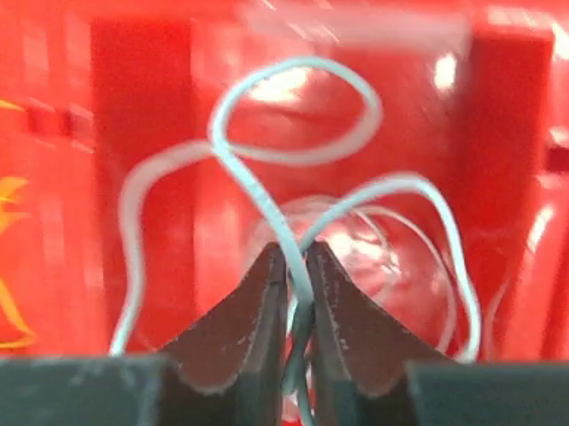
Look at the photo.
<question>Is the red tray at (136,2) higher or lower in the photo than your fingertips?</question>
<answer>In the photo, the red tray at (136,2) appears higher than the fingertips.</answer>
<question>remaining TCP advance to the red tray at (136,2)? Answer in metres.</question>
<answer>0.028 m in the pointing direction.</answer>
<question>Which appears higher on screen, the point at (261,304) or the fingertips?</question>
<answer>The fingertips are higher in the 2D image.</answer>
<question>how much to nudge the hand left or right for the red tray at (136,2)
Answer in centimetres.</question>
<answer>Should be 3.4 cm to the left.</answer>
